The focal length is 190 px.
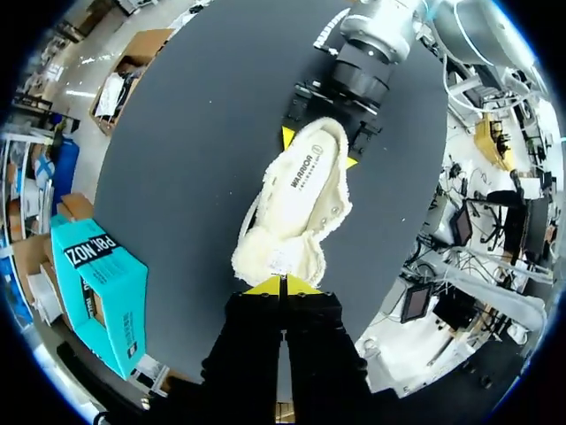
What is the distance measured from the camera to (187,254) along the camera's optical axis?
28.9 cm

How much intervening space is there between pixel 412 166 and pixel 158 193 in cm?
47.2

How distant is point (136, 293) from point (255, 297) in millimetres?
395

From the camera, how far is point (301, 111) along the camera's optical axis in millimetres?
233

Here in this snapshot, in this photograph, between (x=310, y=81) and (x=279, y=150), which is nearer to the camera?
(x=310, y=81)

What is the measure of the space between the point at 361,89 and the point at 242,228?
0.824 feet

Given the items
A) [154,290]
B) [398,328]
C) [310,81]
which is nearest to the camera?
[310,81]

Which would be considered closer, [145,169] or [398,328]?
[145,169]

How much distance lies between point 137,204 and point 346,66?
402 mm

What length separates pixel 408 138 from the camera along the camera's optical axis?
11.28 inches

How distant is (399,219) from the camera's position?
30.0cm

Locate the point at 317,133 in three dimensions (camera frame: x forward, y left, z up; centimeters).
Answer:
(25.2, -4.6, 10.7)

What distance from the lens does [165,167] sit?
27.4 centimetres

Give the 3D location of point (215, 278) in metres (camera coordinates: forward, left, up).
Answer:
(0.295, 0.121, -0.124)

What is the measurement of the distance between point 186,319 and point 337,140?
17.26 inches

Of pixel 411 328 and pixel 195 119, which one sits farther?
pixel 411 328

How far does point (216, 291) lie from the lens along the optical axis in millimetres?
298

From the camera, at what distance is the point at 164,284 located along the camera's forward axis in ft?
0.962

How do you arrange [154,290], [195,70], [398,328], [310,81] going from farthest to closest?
[398,328] > [154,290] > [195,70] > [310,81]

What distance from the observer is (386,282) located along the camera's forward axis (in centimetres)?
31.1

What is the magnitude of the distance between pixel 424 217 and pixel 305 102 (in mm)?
312

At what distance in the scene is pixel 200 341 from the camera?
1.014ft

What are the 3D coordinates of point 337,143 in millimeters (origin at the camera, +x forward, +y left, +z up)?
(254, -77, 93)
